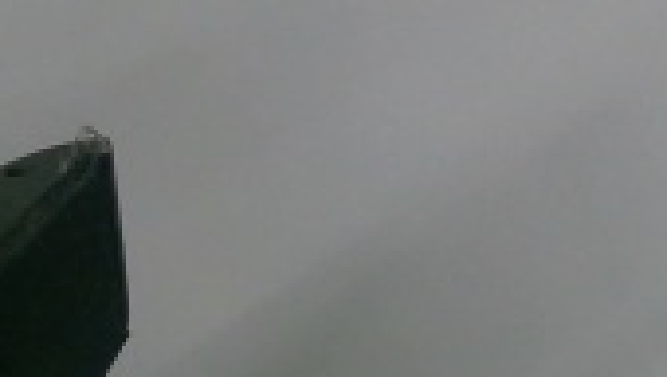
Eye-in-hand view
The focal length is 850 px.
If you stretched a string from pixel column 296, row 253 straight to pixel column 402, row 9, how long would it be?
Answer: I'd say 0.050 m.
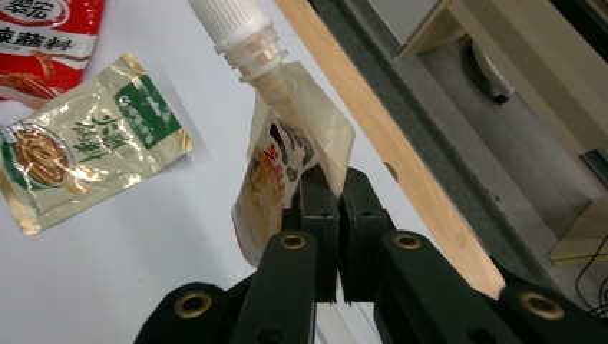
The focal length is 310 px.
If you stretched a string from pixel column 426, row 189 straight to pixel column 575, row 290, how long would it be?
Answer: I'd say 1.370 m.
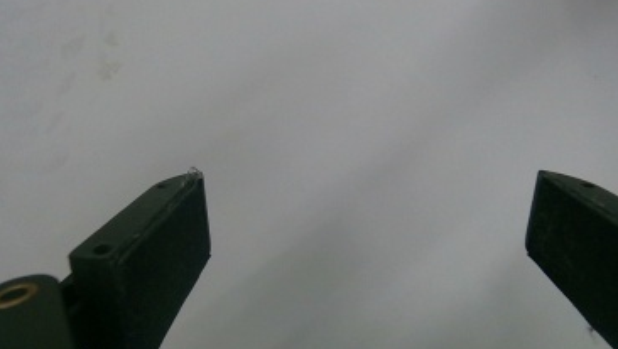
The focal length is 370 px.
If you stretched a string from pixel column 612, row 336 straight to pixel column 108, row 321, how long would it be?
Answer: I'd say 0.094 m.
